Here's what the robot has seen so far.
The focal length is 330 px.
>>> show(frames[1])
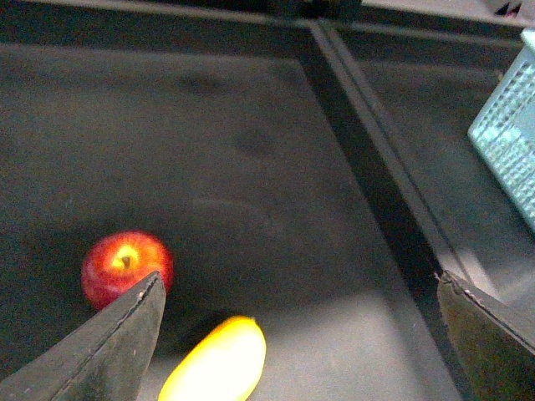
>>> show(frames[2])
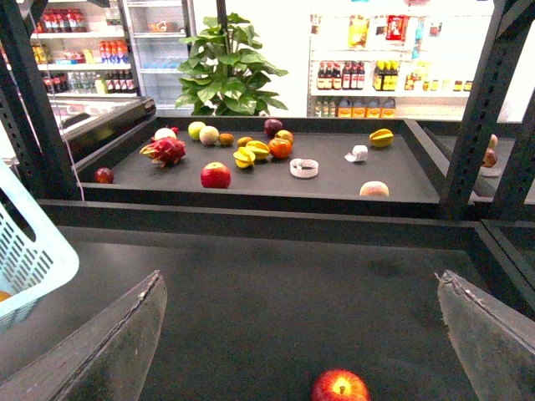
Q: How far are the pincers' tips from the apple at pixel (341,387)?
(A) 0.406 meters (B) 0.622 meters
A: A
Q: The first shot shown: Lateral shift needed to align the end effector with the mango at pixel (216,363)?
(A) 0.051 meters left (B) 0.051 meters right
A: A
